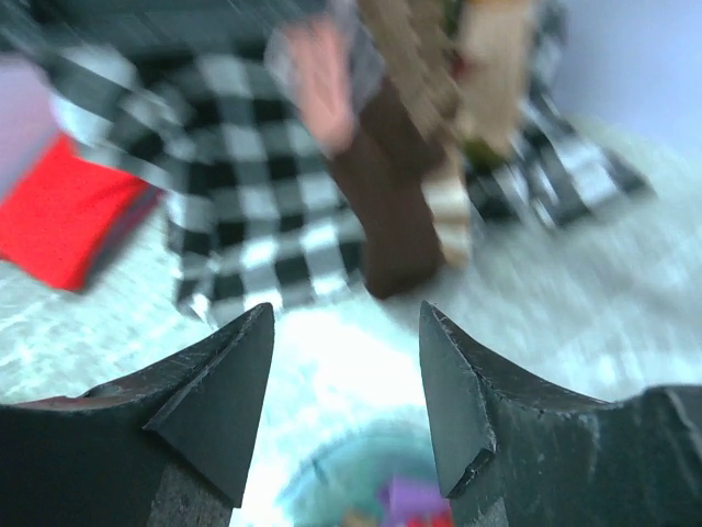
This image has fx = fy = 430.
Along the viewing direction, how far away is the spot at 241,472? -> Its depth is about 0.111 m.
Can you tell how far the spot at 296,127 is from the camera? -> Estimated at 0.496 m.
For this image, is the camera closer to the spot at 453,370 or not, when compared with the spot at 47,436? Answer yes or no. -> no
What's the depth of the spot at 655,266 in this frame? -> 0.415 m or so.
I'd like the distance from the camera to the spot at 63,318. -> The spot at 63,318 sits about 0.550 m away.
